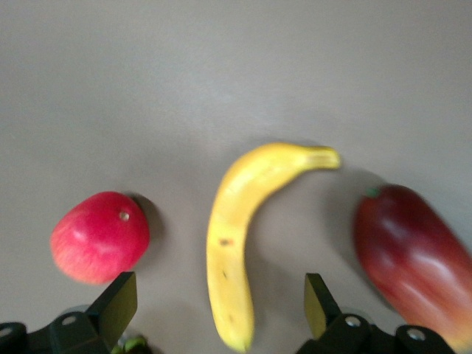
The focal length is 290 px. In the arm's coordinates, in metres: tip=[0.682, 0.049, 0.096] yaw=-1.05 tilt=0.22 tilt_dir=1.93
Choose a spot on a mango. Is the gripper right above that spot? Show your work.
Mango: at (413, 262)
Spot straight below the gripper: (244, 252)
Offset right in the picture ≈ 0.115 m
Offset up in the picture ≈ 0.008 m, after correcting for the viewing angle (in raw pixels, the point is below the landing spot)
Picture right, in the arm's axes = (cos(yaw), sin(yaw)) = (cos(-1.05), sin(-1.05)) = (0.498, -0.867)
Picture up, in the arm's axes = (-sin(yaw), cos(yaw)) = (0.867, 0.498)
Move = offset right × picture right + offset up × picture up = 0.115 × (0.498, -0.867) + 0.008 × (0.867, 0.498) = (0.064, -0.096) m
New position = tip + move = (0.682, 0.049) + (0.064, -0.096) = (0.746, -0.047) m
Distance to move = √(0.064² + (-0.096)²) = 0.115 m
Lined up (within 0.02 m)? 0.115 ≥ 0.02, so no
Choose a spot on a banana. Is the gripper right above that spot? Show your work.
Banana: at (243, 236)
Spot straight below the gripper: (244, 252)
Offset right in the picture ≈ 0.000 m
Offset up in the picture ≈ 0.014 m
Picture right, in the arm's axes = (cos(yaw), sin(yaw)) = (cos(-1.05), sin(-1.05)) = (0.498, -0.867)
Picture up, in the arm's axes = (-sin(yaw), cos(yaw)) = (0.867, 0.498)
Move = offset right × picture right + offset up × picture up = 0.000 × (0.498, -0.867) + 0.014 × (0.867, 0.498) = (0.012, 0.007) m
New position = tip + move = (0.682, 0.049) + (0.012, 0.007) = (0.694, 0.056) m
Distance to move = √(0.012² + 0.007²) = 0.014 m
Lined up (within 0.02 m)? 0.014 < 0.02, so yes
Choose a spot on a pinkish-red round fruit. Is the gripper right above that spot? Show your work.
Pinkish-red round fruit: at (99, 236)
Spot straight below the gripper: (244, 252)
Offset right in the picture ≈ -0.110 m
Offset up in the picture ≈ 0.017 m
Picture right, in the arm's axes = (cos(yaw), sin(yaw)) = (cos(-1.05), sin(-1.05)) = (0.498, -0.867)
Picture up, in the arm's axes = (-sin(yaw), cos(yaw)) = (0.867, 0.498)
Move = offset right × picture right + offset up × picture up = -0.110 × (0.498, -0.867) + 0.017 × (0.867, 0.498) = (-0.040, 0.104) m
New position = tip + move = (0.682, 0.049) + (-0.040, 0.104) = (0.642, 0.153) m
Distance to move = √((-0.040)² + 0.104²) = 0.111 m
Lined up (within 0.02 m)? 0.111 ≥ 0.02, so no
